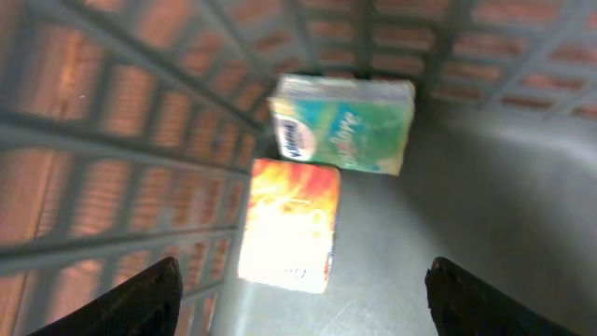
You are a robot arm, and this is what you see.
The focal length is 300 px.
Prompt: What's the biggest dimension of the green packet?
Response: roughly 7.3 cm

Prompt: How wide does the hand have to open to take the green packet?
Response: roughly 5.0 cm

